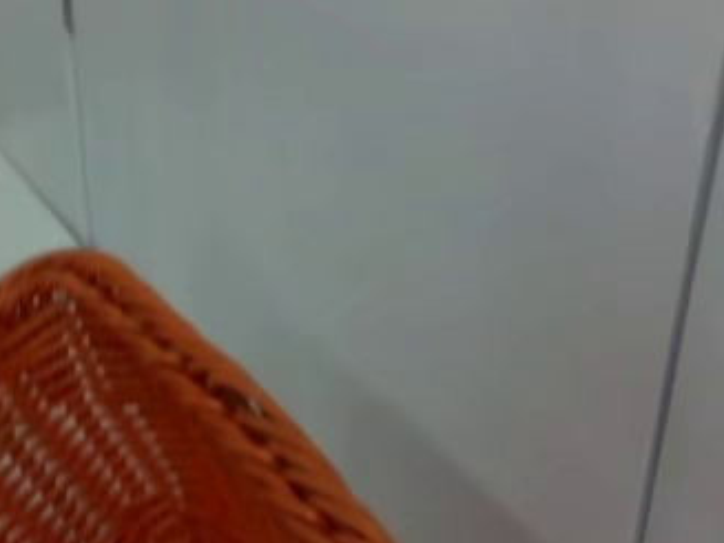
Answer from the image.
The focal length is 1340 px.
Weighing the surface at 683,375 against the wall panels located at 397,162 for camera distance, the nearer is the surface at 683,375.
Weighing the surface at 563,200 against the surface at 370,156 for camera distance, the nearer is the surface at 563,200.
Weighing the surface at 698,357 against the surface at 497,258 for camera distance, the nearer is the surface at 698,357.
The straight-line distance between the wall panels located at 397,162 and the surface at 497,258 is 5 centimeters.
The surface at 587,408 sits 33 centimeters from the camera.
As far as I can tell, the surface at 680,291 is 29 centimeters from the camera.
The segment joining the surface at 683,375 and the surface at 563,200 has a length of 5 centimeters.
